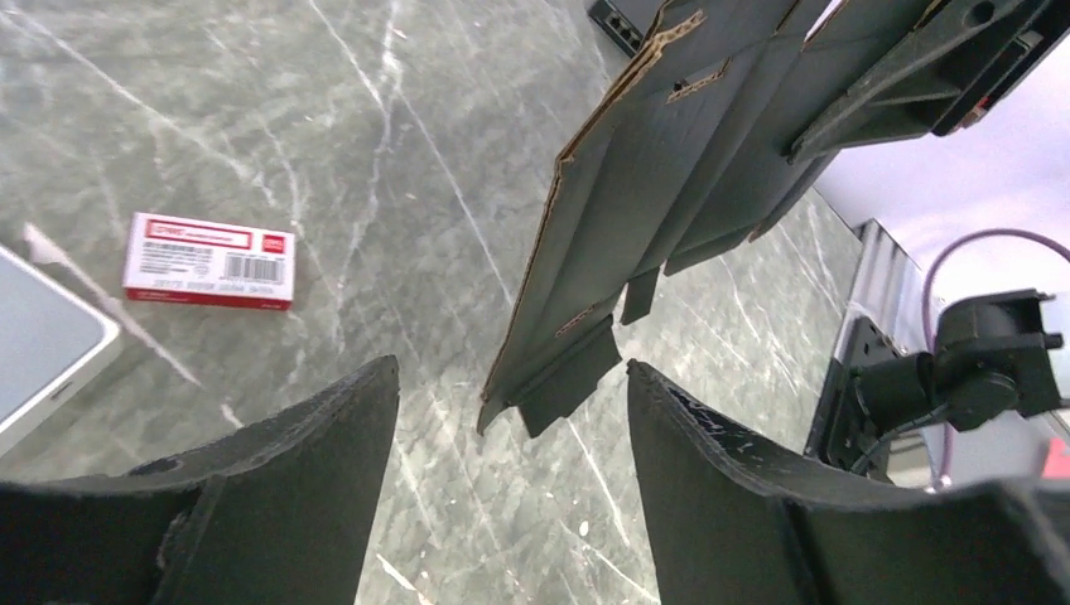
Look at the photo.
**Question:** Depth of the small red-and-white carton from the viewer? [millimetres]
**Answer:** 251 millimeters

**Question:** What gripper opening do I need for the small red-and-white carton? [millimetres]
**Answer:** 40 millimeters

